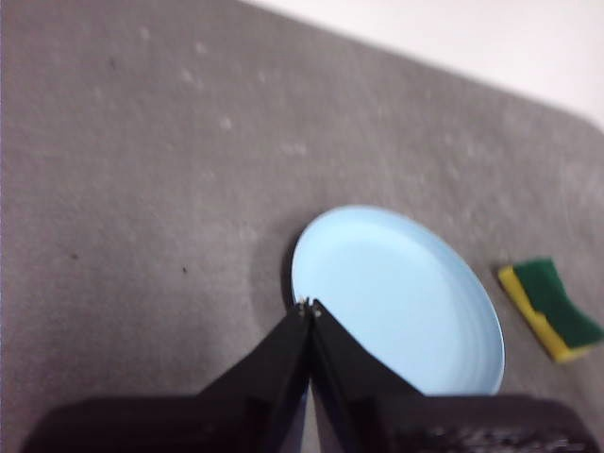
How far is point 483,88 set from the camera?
87.2 cm

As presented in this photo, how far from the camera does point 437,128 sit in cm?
66.0

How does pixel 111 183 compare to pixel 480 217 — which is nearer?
pixel 111 183

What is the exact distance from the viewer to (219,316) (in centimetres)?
30.6

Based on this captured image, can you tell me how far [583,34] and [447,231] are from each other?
651 mm

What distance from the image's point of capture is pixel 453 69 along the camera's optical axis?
2.804 ft

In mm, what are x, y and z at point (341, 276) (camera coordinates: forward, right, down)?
(372, 28, 43)

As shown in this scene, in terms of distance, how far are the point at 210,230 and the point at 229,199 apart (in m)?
0.043

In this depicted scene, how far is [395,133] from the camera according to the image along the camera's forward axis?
1.952 feet

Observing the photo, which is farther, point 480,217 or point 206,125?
point 480,217

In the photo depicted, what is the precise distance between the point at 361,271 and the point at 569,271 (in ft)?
1.092

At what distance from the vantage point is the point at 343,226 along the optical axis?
39.3 centimetres

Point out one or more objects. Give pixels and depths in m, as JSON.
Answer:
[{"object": "sponge", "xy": [552, 308], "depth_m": 0.439}]

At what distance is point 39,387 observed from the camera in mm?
235

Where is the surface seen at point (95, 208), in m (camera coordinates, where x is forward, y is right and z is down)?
(0.321, -0.159, -0.014)

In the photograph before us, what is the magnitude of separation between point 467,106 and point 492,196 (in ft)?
0.831

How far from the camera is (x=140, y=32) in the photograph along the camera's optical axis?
494 millimetres

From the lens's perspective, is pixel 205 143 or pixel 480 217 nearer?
pixel 205 143
